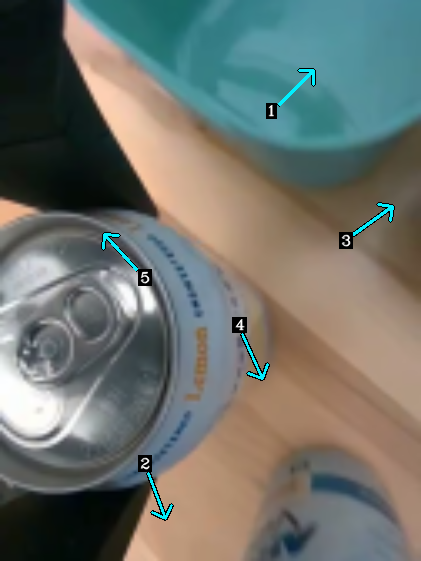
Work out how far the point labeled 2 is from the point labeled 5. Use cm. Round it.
17 centimeters

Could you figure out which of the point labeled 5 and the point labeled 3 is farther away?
The point labeled 3

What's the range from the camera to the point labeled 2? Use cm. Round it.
19 centimeters

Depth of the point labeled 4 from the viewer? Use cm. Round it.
18 centimeters

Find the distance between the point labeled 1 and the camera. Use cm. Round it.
18 centimeters

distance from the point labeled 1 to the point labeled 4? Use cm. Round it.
15 centimeters

